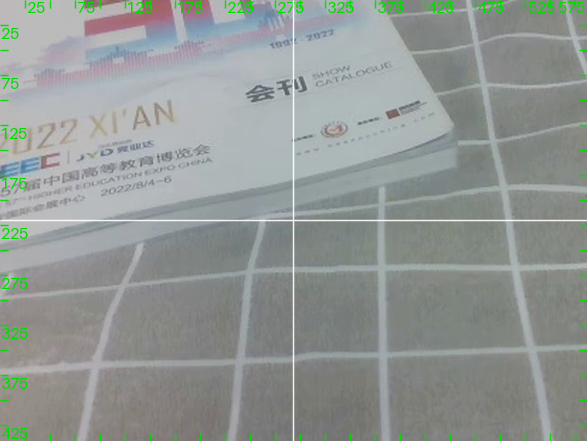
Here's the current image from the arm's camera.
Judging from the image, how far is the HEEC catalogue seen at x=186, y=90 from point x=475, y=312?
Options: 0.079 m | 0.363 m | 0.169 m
0.169 m
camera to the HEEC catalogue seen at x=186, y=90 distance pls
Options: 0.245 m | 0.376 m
0.376 m
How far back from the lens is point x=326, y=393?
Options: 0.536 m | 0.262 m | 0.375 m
0.262 m
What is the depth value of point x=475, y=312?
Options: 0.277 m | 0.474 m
0.277 m
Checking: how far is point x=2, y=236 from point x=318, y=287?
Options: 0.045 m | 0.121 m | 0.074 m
0.121 m
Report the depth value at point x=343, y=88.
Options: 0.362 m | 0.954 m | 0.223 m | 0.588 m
0.362 m
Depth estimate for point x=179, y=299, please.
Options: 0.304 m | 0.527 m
0.304 m
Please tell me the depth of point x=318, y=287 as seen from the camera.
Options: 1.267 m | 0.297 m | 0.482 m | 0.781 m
0.297 m
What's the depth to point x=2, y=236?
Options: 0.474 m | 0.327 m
0.327 m
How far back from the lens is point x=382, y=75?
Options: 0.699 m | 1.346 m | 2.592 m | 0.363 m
0.363 m
